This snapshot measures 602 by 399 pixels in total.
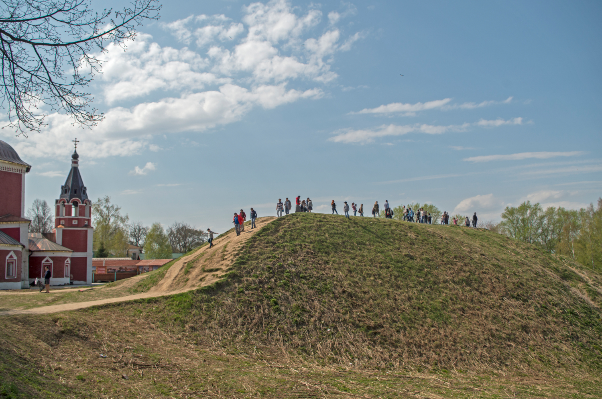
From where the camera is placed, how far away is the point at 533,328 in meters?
17.8

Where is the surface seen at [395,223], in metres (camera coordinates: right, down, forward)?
(7.38, 1.86, 28.20)

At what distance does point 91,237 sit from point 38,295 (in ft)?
76.5

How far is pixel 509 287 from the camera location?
838 inches

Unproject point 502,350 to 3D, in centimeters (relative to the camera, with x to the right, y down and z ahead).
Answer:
(874, 656, 1569)

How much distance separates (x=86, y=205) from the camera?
42.9m

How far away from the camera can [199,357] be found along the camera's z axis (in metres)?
11.6

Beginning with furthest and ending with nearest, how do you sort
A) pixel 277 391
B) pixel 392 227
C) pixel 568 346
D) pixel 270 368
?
pixel 392 227, pixel 568 346, pixel 270 368, pixel 277 391

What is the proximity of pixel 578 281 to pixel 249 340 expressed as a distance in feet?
82.1

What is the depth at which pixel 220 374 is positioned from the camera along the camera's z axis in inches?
397

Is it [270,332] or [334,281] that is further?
[334,281]

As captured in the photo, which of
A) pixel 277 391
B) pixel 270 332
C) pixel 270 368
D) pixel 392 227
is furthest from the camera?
pixel 392 227

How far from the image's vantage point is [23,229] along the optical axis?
111 feet

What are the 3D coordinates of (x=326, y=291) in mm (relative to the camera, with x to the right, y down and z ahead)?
(1229, 4372, 17141)

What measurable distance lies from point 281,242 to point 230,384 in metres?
11.9

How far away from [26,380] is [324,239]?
16.5 m

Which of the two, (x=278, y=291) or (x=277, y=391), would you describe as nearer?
(x=277, y=391)

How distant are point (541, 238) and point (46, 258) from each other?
234ft

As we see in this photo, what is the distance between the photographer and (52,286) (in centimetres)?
3647

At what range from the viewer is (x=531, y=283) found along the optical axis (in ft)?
74.0

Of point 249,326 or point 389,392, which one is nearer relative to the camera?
point 389,392

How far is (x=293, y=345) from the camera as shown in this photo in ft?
44.7

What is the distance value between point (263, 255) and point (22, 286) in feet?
87.2
